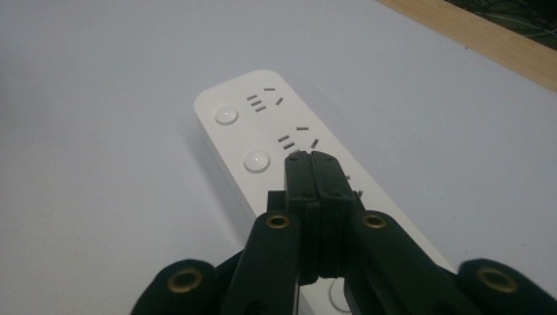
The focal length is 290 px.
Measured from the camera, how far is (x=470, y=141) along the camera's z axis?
21.3 cm

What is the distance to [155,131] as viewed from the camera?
8.73 inches

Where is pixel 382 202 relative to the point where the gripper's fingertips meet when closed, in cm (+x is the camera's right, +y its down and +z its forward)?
(4.7, 1.8, 3.9)

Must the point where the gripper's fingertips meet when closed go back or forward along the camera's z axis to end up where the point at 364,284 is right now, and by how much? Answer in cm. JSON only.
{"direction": "back", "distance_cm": 4.8}

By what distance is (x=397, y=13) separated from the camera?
12.02 inches

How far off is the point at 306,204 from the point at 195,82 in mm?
211

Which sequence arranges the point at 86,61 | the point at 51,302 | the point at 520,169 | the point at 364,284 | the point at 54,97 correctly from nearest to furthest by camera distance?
the point at 364,284
the point at 51,302
the point at 520,169
the point at 54,97
the point at 86,61

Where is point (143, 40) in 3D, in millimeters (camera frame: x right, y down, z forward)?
(-136, -119, 288)

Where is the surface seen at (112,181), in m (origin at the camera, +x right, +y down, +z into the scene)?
(-0.115, 0.017, 0.198)

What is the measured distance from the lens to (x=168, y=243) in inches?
6.84

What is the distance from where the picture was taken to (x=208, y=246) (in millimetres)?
172

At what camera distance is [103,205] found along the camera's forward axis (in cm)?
18.8

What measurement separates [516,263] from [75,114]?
1.073 ft

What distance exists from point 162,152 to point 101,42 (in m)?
0.16

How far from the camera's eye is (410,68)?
256mm

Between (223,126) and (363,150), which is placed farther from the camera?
(363,150)

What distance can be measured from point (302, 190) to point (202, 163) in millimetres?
141

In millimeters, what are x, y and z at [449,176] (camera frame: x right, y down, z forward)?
(119, 13, 197)

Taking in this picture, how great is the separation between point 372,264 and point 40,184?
0.23 meters

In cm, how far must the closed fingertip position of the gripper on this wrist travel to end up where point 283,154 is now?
5.8

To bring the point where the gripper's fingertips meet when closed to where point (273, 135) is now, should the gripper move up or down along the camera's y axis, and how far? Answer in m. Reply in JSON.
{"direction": "up", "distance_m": 0.020}

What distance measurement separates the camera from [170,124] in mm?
226

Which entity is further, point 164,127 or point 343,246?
point 164,127

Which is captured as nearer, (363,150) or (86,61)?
(363,150)

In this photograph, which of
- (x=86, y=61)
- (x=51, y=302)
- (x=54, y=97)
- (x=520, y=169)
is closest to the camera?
(x=51, y=302)

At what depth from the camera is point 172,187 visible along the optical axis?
0.640 ft

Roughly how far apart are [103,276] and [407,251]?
0.17 m
